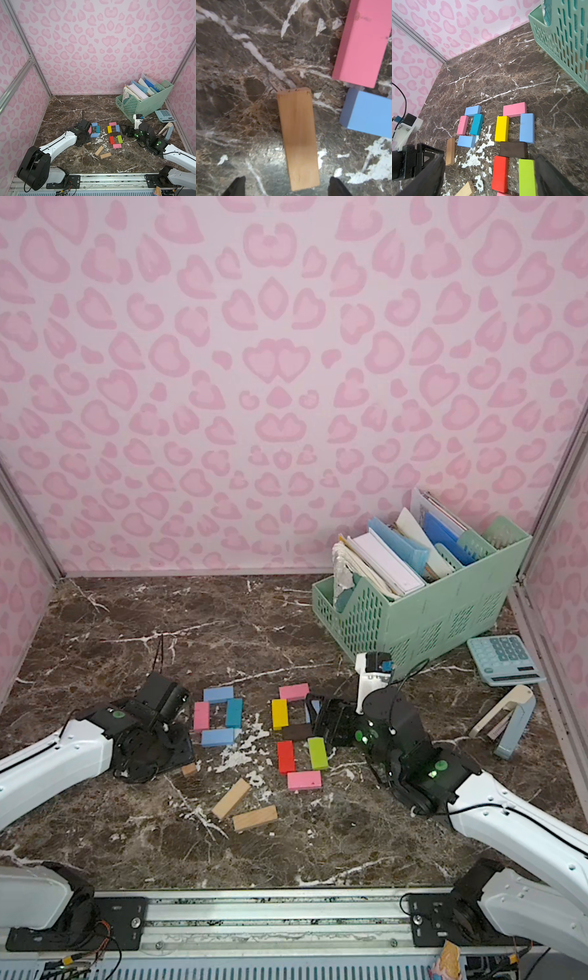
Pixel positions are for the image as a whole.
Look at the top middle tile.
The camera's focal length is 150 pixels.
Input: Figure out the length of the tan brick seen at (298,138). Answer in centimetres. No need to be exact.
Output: Roughly 8 cm.
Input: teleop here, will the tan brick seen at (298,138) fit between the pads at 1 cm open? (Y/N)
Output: N.
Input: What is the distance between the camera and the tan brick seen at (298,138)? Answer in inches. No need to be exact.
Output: Roughly 5 in.
